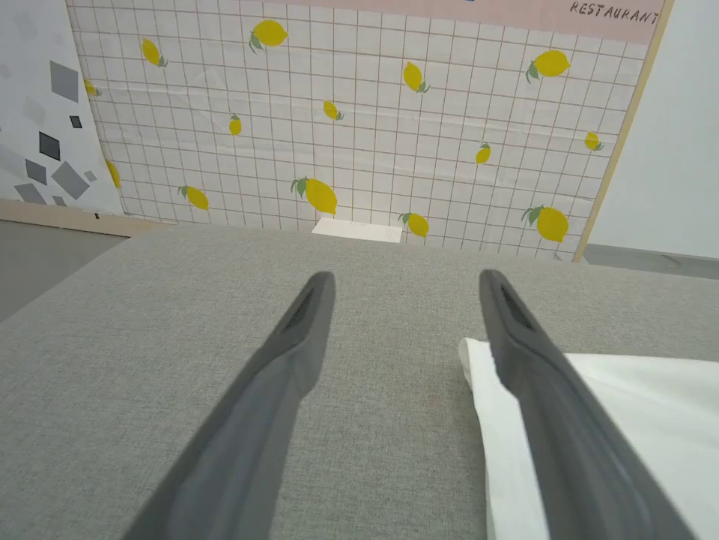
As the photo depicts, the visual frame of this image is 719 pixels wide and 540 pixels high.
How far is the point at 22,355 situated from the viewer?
28.8 cm

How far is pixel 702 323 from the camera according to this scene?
31.9 cm

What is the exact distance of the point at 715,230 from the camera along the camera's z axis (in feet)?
3.202

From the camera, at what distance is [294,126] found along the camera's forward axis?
884mm

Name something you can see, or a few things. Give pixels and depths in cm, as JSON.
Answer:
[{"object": "shirt", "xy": [700, 435], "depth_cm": 22.0}]

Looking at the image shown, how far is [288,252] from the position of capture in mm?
425

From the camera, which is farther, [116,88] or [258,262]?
[116,88]

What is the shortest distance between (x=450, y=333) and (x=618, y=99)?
29.96 inches

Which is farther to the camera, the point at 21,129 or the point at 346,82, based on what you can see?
the point at 21,129

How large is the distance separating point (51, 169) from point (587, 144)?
4.664 ft

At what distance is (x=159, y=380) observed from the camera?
10.52 inches

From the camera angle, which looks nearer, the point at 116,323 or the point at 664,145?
the point at 116,323

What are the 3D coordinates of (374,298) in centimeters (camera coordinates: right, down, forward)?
(1.4, 2.6, 34.6)

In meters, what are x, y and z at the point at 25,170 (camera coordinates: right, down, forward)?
(-0.966, -0.287, 1.092)

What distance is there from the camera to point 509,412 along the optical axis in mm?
234

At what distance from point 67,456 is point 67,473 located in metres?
0.012

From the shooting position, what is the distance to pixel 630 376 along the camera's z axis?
25.4 centimetres

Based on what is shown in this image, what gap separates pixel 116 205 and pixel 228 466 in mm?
1265
